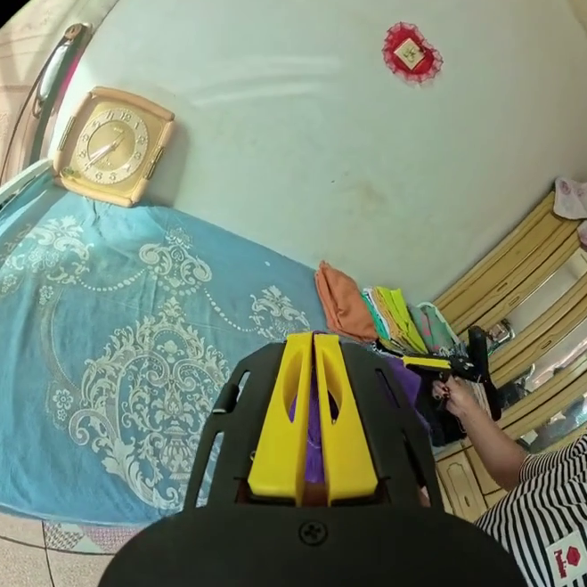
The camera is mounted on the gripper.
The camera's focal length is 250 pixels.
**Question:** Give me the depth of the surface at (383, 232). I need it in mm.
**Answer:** Approx. 1377 millimetres.

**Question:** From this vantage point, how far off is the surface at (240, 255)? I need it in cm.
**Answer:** Approx. 106.3 centimetres.

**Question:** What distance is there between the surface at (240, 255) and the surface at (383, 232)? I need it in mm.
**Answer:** Approx. 818 millimetres.

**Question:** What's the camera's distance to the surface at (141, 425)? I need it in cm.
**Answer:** Approx. 39.2 centimetres.

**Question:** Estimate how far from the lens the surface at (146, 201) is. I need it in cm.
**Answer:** Approx. 92.6 centimetres.

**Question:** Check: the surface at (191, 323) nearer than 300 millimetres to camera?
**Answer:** No.

